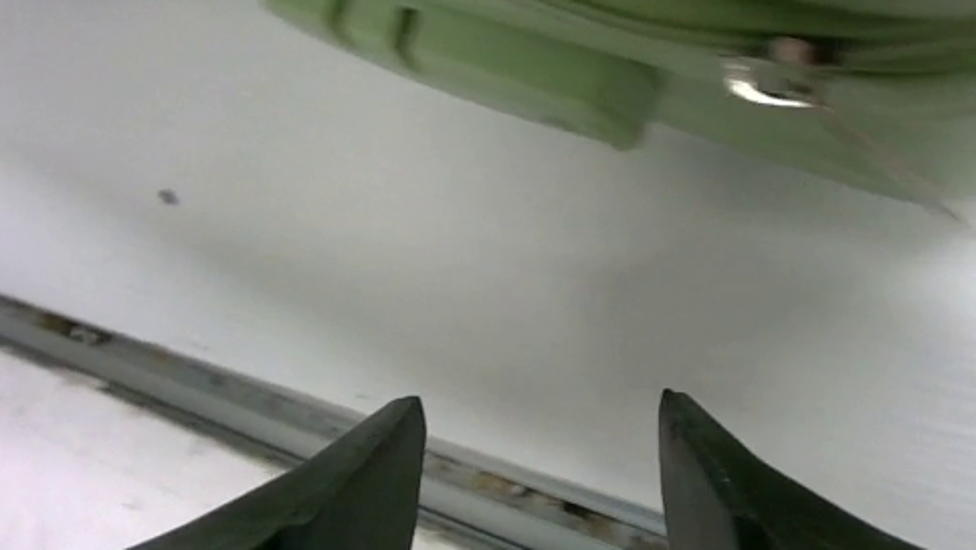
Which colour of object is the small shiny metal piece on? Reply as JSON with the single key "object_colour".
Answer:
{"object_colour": "green"}
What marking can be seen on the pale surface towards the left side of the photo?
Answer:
There is a small dark spot on it.
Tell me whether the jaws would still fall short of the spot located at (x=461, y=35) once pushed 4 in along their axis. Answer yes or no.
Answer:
No
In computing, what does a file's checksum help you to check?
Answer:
It helps you check that the file has not been corrupted or changed.
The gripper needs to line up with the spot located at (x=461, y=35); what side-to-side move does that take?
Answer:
Relative to the jaws, the side-to-side position of the spot located at (x=461, y=35) is 0.5 in left.
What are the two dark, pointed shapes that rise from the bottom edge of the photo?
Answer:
They are the fingers of the gripper.
